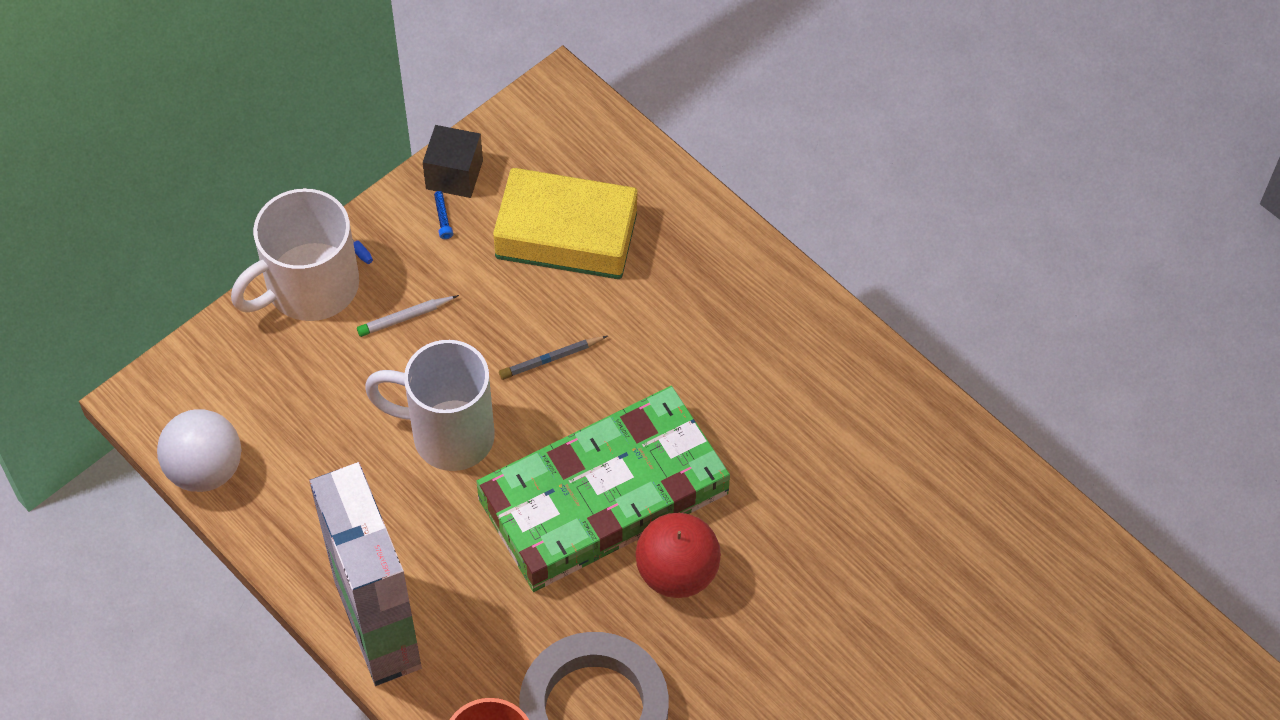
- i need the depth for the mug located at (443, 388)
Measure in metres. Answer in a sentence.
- In this image, the depth of the mug located at (443, 388) is roughly 1.91m.
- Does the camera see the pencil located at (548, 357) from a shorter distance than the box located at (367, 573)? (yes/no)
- no
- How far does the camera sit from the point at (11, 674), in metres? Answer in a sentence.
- The point at (11, 674) sits 2.45m from the camera.
